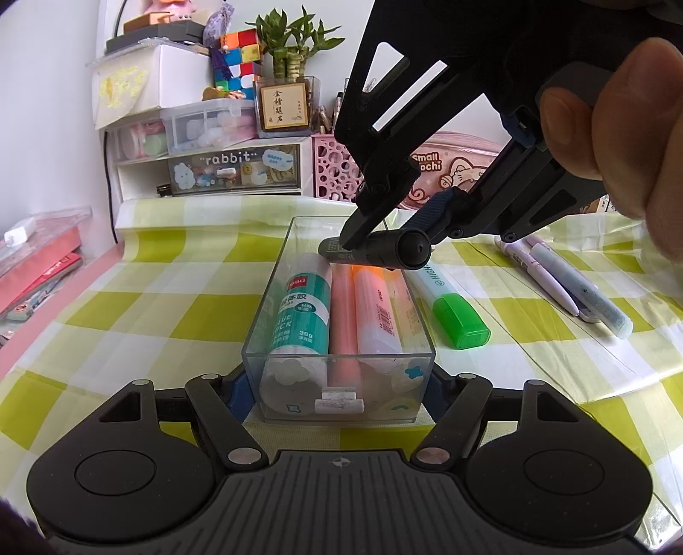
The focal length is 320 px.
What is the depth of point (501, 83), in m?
0.07
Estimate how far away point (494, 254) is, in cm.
29.6
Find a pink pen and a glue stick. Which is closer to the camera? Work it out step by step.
Pink pen: pixel (515, 251), depth ≈ 27.3 cm
Glue stick: pixel (293, 382), depth ≈ 11.6 cm
Comparison: 11.6 < 27.3
Closer to the camera: glue stick
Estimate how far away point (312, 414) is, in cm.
12.9
